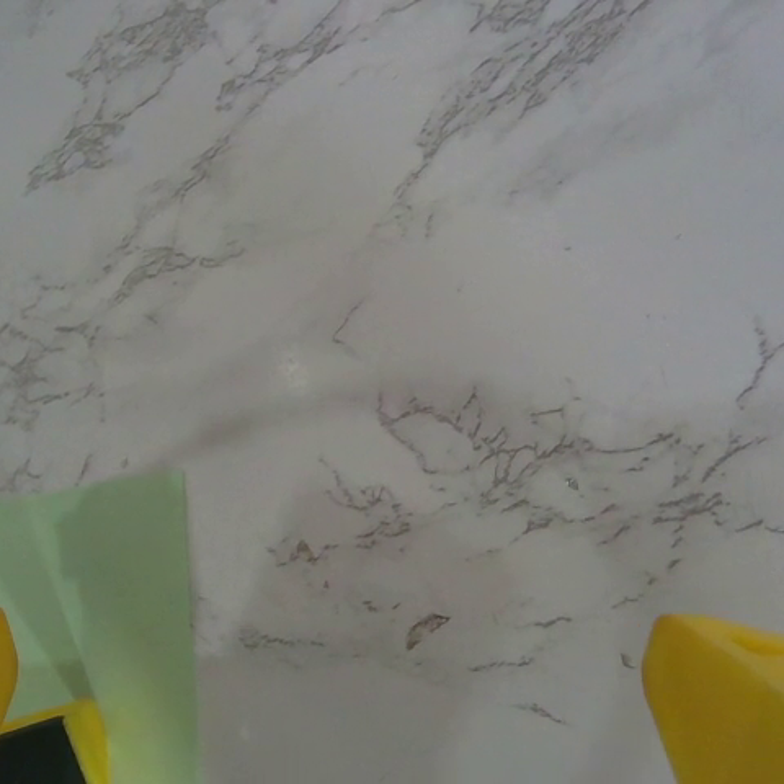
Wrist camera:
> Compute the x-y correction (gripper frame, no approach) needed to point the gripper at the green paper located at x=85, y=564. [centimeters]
9.3 centimetres left, 8.7 centimetres down
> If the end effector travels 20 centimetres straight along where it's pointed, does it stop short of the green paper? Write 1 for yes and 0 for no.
0
